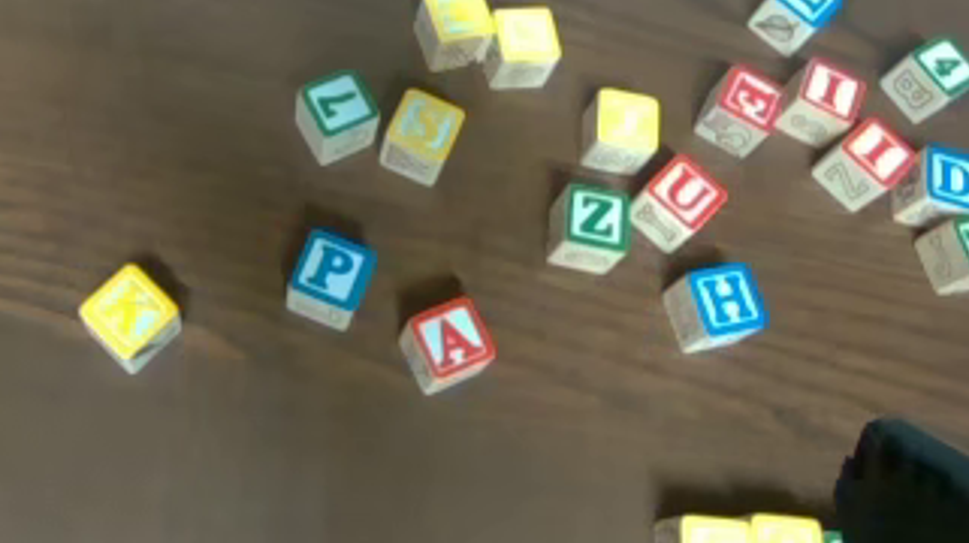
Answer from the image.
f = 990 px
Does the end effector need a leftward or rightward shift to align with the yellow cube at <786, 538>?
right

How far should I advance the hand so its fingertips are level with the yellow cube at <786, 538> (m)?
0.212 metres

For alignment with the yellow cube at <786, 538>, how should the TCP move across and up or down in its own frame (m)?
0.173 metres right, 0.251 metres down

